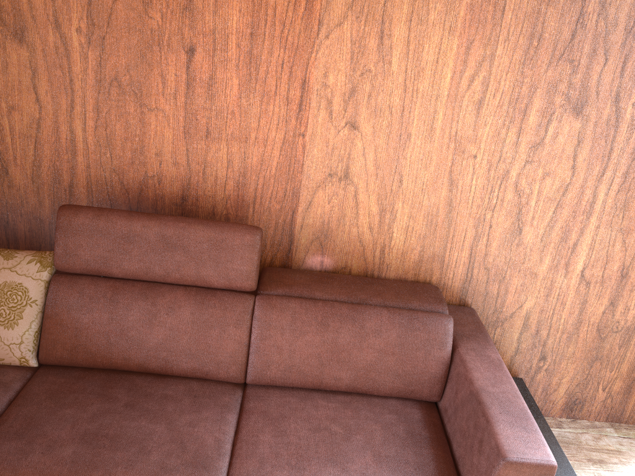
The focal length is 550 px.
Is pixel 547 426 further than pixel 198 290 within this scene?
Yes

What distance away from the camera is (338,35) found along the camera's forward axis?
1.69 meters

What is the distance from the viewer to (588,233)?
195 cm

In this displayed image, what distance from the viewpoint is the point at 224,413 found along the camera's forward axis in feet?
5.18

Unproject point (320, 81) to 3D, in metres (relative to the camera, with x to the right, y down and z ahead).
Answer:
(-0.02, -0.51, 1.74)

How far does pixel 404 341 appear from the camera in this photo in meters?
1.73

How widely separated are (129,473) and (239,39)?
1257mm

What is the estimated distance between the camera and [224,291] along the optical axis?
1739mm

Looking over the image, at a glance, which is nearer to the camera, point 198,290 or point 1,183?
point 198,290

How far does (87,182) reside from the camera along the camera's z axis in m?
1.85

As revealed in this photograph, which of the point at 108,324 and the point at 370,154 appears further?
the point at 370,154

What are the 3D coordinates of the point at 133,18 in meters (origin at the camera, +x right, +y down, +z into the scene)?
(-0.59, -0.67, 1.66)

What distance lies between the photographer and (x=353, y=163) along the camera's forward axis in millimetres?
1844

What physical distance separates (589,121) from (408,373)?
1011mm

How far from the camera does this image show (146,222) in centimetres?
169

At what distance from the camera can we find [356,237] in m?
1.94

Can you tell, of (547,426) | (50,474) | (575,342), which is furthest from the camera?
(575,342)

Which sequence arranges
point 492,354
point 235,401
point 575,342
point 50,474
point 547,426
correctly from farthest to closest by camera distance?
1. point 575,342
2. point 547,426
3. point 492,354
4. point 235,401
5. point 50,474

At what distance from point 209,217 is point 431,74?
88cm

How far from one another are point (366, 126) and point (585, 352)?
1.24 metres

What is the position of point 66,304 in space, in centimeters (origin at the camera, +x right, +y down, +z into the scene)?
(-79, 19, 167)

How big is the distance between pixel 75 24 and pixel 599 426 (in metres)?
2.42

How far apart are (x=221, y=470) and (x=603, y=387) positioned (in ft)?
5.24
